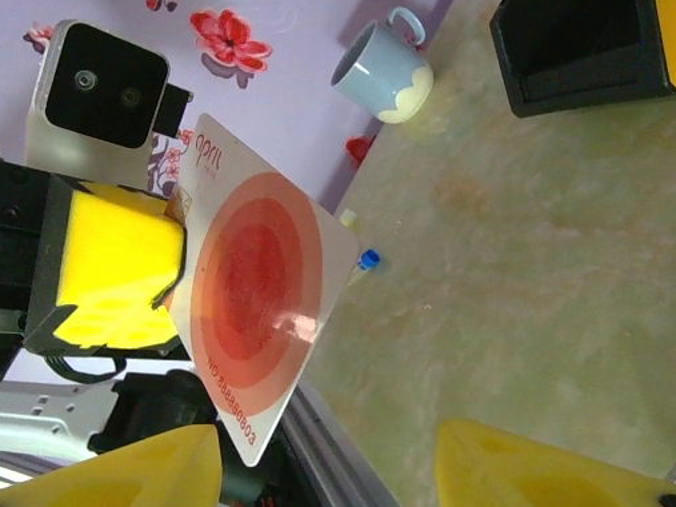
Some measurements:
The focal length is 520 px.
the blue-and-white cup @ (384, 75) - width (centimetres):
11
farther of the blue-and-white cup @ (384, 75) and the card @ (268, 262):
blue-and-white cup
